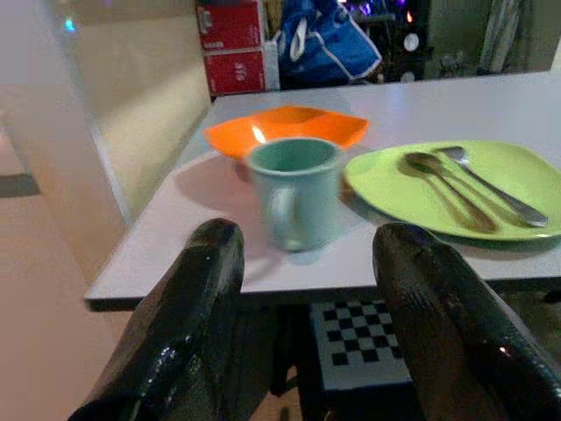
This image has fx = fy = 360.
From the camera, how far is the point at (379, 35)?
~108.7 cm
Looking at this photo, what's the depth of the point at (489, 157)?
~43.0 cm
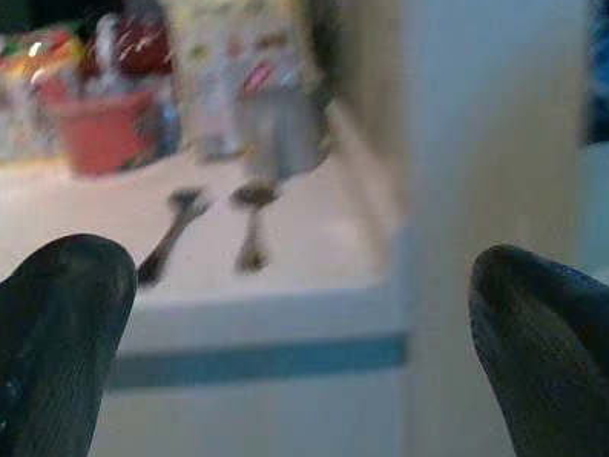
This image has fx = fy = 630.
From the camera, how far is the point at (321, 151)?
~58.9 cm
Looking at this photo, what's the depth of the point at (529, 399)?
~8.6 cm
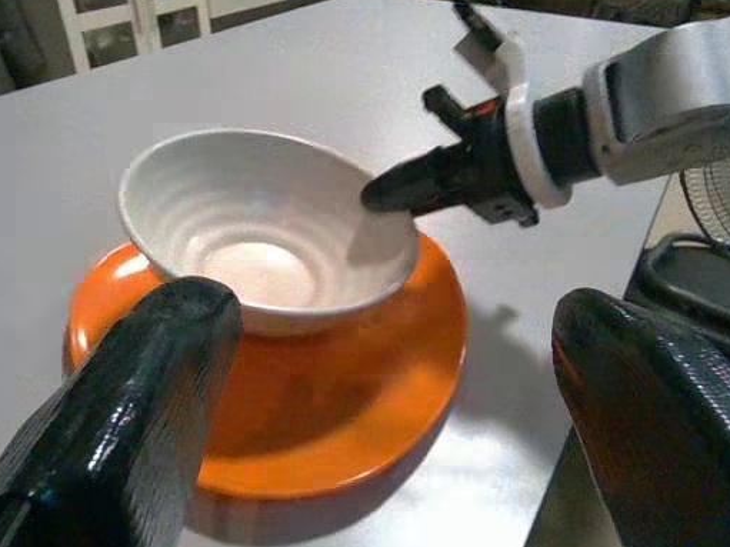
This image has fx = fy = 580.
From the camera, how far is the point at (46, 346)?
~29.9 cm
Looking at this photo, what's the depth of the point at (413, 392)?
~29.0 cm
